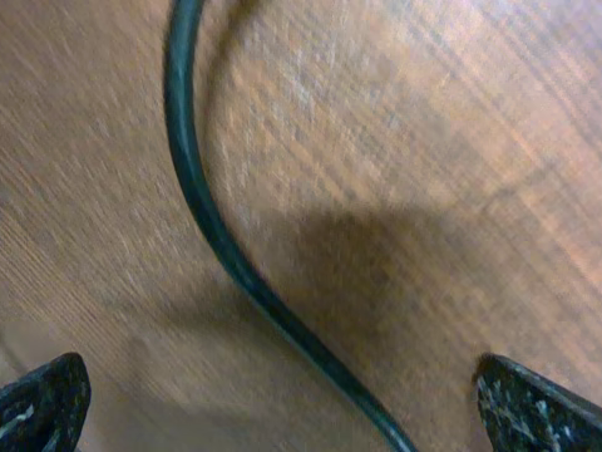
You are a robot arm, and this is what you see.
point (266, 320) z distance from camera (millimeters): 115
point (105, 212) camera range (millimeters): 118
measured depth of point (581, 330) (millimeters): 91
point (423, 91) camera depth (millimeters): 83
point (114, 273) depth estimate (millimeters): 126
camera depth of point (141, 121) (millimeters): 103
estimated 3D distance, point (114, 273) to point (423, 91) (millimeters): 103
